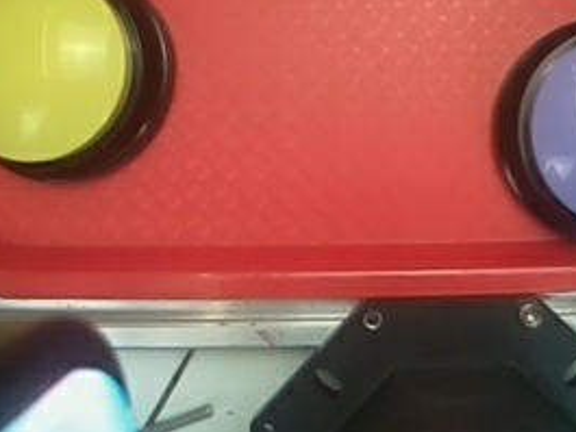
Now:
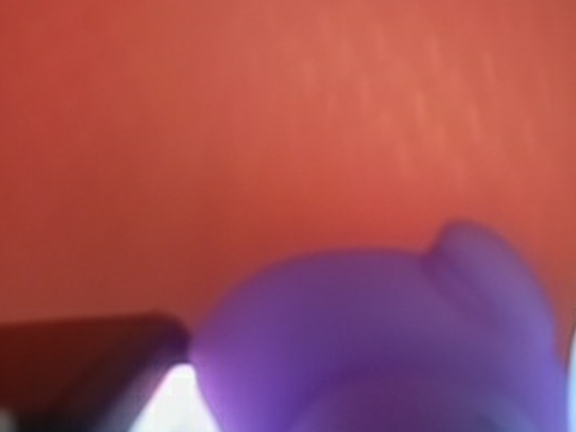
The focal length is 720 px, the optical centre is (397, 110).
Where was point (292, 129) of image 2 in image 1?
out of view
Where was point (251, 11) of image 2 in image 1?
out of view
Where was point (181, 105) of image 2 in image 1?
out of view
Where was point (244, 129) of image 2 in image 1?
out of view
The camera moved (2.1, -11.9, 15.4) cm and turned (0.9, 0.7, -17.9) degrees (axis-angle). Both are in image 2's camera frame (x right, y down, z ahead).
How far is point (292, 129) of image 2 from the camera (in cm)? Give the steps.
In image 1: out of view, so can't triangulate
Depth ≈ 14.9 cm
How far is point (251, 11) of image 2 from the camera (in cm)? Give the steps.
In image 1: out of view, so can't triangulate
Depth ≈ 14.9 cm
